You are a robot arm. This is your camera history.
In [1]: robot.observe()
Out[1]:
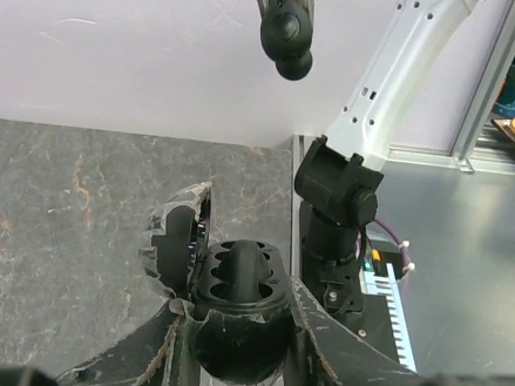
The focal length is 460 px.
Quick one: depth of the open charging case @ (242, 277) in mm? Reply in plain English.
It's roughly 130 mm from the lens.
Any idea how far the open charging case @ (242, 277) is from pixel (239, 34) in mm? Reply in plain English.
Somewhere around 670 mm.
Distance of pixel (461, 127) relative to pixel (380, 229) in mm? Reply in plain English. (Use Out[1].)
Somewhere around 292 mm.
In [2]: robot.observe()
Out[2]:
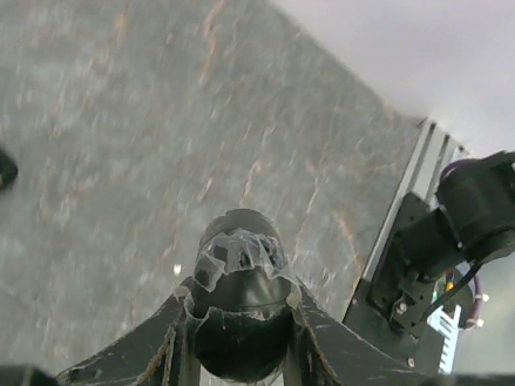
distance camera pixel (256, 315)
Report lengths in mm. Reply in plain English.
Maybe 111 mm.
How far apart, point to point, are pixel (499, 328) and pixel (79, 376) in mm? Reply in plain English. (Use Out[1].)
About 548 mm apart.
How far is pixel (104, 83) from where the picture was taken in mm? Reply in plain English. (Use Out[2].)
I'd say 443 mm.
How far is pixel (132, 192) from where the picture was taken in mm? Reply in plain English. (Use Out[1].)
Roughly 661 mm from the viewpoint.
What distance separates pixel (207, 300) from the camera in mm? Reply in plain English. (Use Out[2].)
Roughly 114 mm from the viewpoint.
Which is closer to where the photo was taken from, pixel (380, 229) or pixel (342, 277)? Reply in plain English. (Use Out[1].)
That's pixel (342, 277).
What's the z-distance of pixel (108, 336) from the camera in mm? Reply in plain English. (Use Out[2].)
Pixel (108, 336) sits about 312 mm away.
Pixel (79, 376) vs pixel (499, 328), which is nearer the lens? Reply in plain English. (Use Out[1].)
Pixel (79, 376) is closer to the camera.
